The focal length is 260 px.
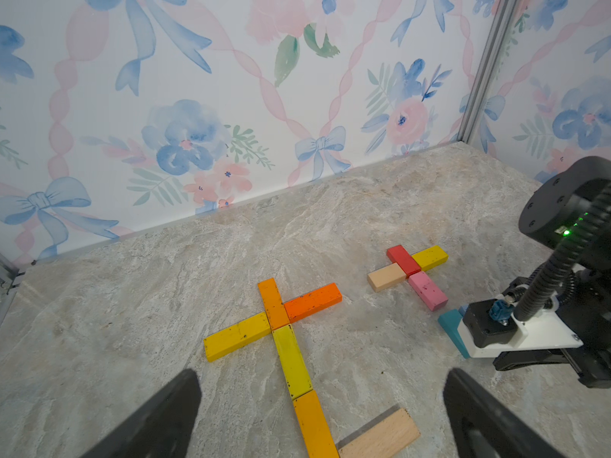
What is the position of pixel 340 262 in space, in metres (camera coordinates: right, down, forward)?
(0.067, 0.057, 0.470)

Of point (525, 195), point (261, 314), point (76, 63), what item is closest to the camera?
point (261, 314)

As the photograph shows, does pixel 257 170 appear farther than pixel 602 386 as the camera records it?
Yes

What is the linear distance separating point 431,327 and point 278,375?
228 millimetres

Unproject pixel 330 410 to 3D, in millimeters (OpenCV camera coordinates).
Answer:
(31, 205, 306)

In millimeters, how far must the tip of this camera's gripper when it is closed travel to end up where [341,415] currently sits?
263

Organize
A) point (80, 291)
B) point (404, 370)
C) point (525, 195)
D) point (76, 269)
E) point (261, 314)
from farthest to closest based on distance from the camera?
point (525, 195)
point (76, 269)
point (80, 291)
point (261, 314)
point (404, 370)

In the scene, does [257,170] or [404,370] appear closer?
[404,370]

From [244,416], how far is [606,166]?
411 mm

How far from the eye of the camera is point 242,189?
0.640m

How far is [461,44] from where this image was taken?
2.089ft

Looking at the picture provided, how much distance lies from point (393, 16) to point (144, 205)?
661mm

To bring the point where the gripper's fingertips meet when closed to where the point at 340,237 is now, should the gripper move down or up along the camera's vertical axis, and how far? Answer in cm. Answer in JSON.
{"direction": "up", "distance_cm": 3.5}

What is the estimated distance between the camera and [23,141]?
0.453 meters

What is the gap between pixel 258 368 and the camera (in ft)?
1.148

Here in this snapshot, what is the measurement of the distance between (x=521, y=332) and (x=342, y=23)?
0.579m

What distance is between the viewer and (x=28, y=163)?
469mm

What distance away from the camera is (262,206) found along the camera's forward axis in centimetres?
60.3

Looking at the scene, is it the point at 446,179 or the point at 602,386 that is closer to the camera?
the point at 602,386

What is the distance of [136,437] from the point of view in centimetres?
6.7

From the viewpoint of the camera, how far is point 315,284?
0.438m

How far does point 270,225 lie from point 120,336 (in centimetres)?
29.7

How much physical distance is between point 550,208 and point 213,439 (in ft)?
1.323

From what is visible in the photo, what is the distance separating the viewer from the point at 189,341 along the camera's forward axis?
0.386 metres

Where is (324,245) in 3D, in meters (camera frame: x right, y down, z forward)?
(0.038, 0.031, 0.500)

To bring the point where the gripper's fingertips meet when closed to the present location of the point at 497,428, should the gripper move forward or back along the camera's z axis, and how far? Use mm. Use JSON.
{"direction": "back", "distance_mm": 32}

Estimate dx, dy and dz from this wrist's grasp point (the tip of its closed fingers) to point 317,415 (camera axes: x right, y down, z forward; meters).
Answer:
(0.008, 0.149, 0.198)
